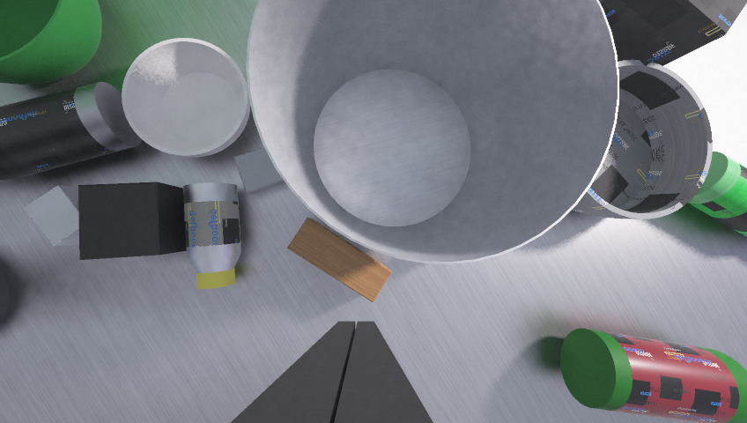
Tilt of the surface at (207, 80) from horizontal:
0°
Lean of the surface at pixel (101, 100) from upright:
0°
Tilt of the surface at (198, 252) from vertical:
76°
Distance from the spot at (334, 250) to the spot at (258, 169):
10.2 centimeters
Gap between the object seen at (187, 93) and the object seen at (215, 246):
2.5 centimeters
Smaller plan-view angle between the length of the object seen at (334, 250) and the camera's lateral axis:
33°
